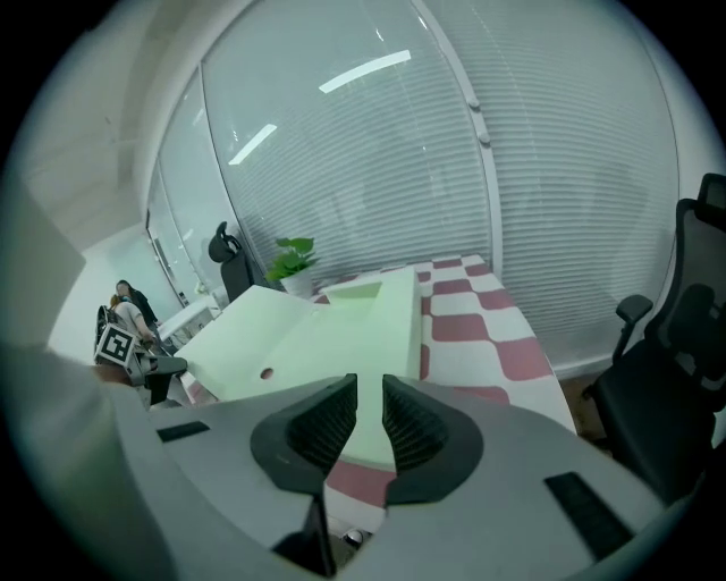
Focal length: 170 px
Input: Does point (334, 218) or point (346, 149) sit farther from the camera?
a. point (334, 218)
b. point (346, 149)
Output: a. point (334, 218)
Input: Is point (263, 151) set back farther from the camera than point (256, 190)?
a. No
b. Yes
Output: a. No
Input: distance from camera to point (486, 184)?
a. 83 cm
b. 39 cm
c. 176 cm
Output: b. 39 cm
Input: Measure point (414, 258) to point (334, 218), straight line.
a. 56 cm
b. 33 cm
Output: b. 33 cm
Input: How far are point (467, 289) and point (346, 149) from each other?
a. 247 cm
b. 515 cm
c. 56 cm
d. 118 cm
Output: c. 56 cm
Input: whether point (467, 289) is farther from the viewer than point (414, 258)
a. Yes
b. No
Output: b. No
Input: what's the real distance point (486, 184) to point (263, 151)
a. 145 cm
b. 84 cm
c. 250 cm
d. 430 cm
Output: b. 84 cm
